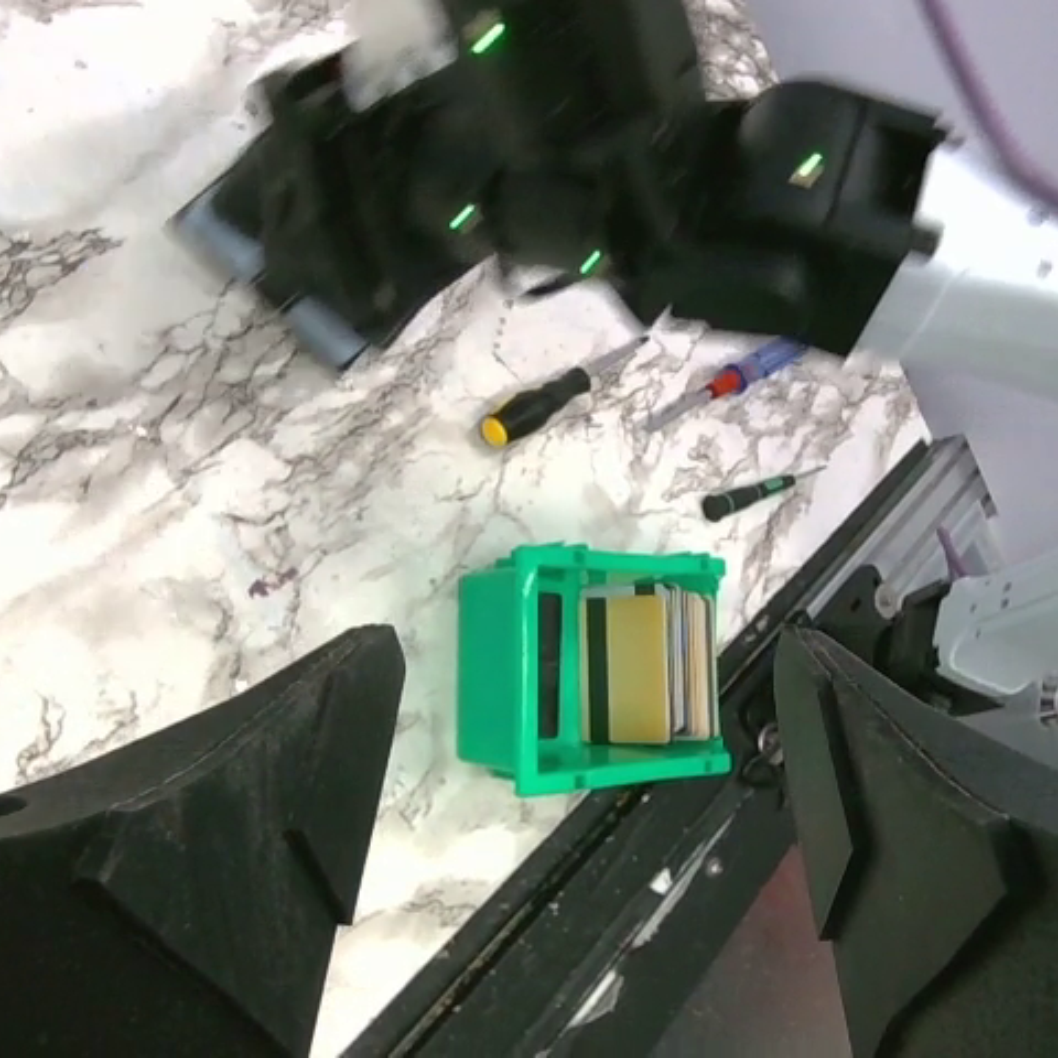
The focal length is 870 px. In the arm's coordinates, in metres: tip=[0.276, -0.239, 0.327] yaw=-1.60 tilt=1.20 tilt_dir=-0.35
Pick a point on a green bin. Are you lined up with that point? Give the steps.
Green bin: pixel (497, 728)
Spot straight below the gripper: (175, 692)
Error right in the picture ≈ 0.140 m
Error up in the picture ≈ -0.016 m
Picture right, in the arm's axes = (cos(yaw), sin(yaw)) = (cos(-1.60), sin(-1.60)) = (-0.029, -1.000)
Picture up, in the arm's axes = (-sin(yaw), cos(yaw)) = (1.000, -0.029)
Move = error right * picture right + error up * picture up = 0.140 * (-0.029, -1.000) + (-0.016) * (1.000, -0.029) = (-0.020, -0.140) m
Target = tip + move = (0.276, -0.239) + (-0.020, -0.140) = (0.256, -0.379) m
Length of the move = sqrt((-0.020)^2 + (-0.140)^2) = 0.141 m
Lined up (within 0.02 m)? 0.141 >= 0.02, so no
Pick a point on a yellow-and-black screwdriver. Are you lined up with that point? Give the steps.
Yellow-and-black screwdriver: pixel (525, 413)
Spot straight below the gripper: (175, 692)
Error right in the picture ≈ 0.161 m
Error up in the picture ≈ 0.160 m
Picture right, in the arm's axes = (cos(yaw), sin(yaw)) = (cos(-1.60), sin(-1.60)) = (-0.029, -1.000)
Picture up, in the arm's axes = (-sin(yaw), cos(yaw)) = (1.000, -0.029)
Move = error right * picture right + error up * picture up = 0.161 * (-0.029, -1.000) + 0.160 * (1.000, -0.029) = (0.155, -0.166) m
Target = tip + move = (0.276, -0.239) + (0.155, -0.166) = (0.431, -0.405) m
Length of the move = sqrt(0.155^2 + (-0.166)^2) = 0.227 m
Lined up (within 0.02 m)? 0.227 >= 0.02, so no
